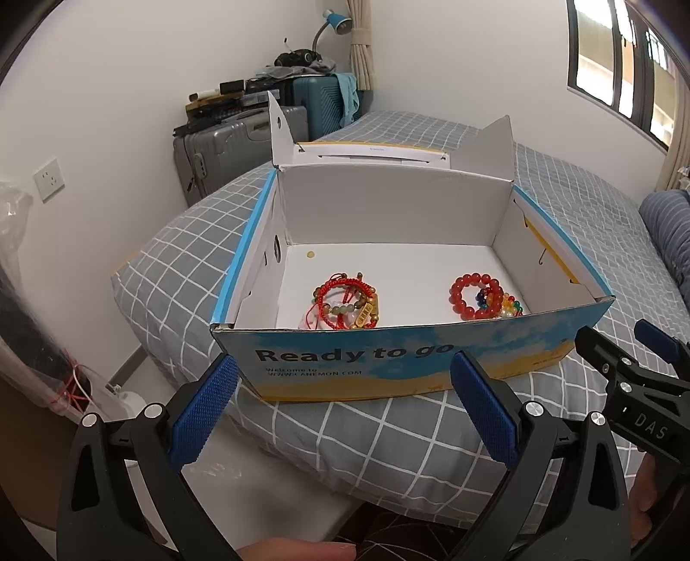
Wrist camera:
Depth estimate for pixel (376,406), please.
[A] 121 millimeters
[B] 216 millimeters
[B]
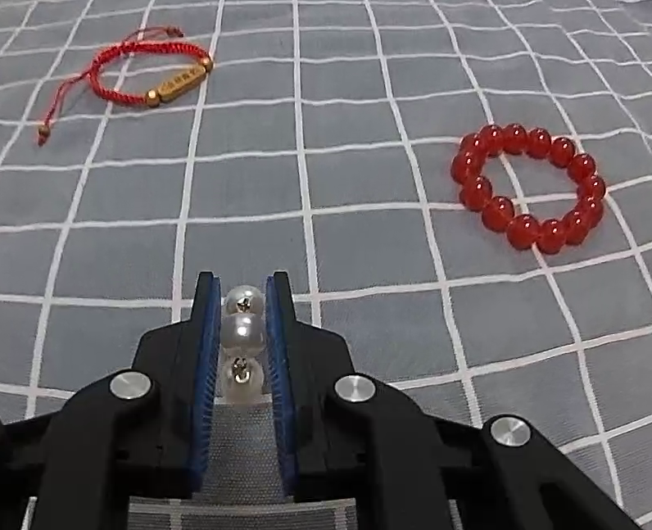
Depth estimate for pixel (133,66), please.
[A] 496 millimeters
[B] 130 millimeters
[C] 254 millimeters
[C]
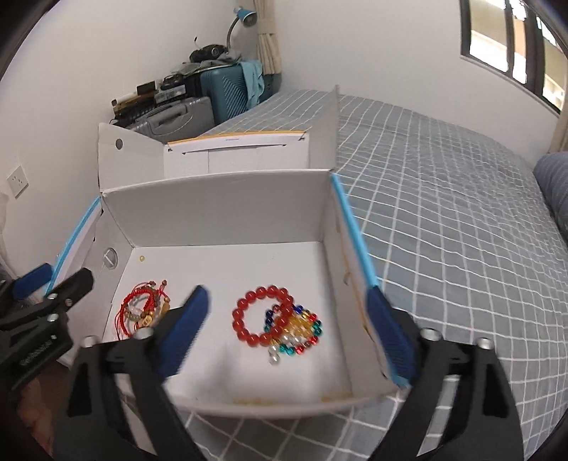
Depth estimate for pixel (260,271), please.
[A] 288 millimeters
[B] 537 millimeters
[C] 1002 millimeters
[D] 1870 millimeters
[A]
